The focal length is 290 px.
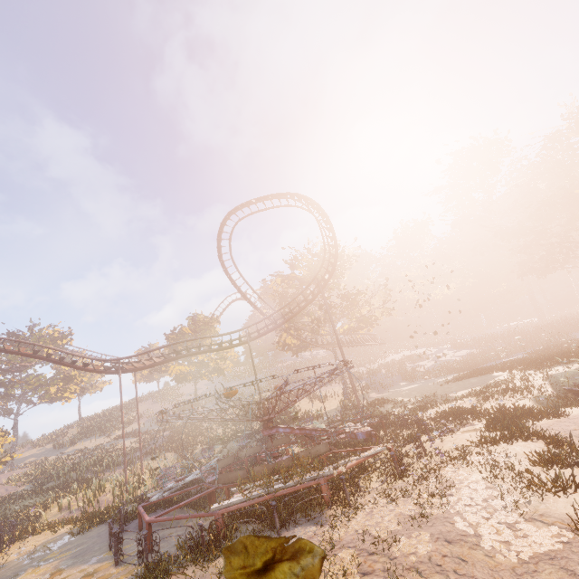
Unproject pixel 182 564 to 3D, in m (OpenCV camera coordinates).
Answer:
(-2.69, 6.88, 7.26)

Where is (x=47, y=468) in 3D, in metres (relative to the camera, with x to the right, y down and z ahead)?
(-28.34, 20.93, 33.91)

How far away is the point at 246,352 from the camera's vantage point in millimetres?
75812

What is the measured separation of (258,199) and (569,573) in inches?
1232

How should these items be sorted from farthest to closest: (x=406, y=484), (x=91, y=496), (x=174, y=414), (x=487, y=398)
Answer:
(x=91, y=496)
(x=487, y=398)
(x=174, y=414)
(x=406, y=484)

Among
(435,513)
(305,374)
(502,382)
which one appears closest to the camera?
(435,513)

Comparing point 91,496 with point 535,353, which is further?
point 535,353

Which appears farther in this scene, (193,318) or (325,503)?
(193,318)

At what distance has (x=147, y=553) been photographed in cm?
803

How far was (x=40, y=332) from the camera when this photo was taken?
44375 mm

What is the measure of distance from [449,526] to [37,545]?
1876cm

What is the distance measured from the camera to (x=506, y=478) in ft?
23.6

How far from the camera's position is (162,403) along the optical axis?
60.6 m

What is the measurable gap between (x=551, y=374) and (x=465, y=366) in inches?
824

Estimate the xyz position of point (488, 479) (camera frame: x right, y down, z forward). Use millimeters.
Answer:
(4927, 4703, 7184)

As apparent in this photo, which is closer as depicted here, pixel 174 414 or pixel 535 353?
pixel 174 414

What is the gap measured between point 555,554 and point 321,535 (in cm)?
432

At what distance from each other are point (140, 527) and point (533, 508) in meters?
13.4

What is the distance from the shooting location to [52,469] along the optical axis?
33.9 metres

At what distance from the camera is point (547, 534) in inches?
203

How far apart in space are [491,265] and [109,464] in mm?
89331

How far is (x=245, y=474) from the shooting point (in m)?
11.0

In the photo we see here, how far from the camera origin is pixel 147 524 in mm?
9484
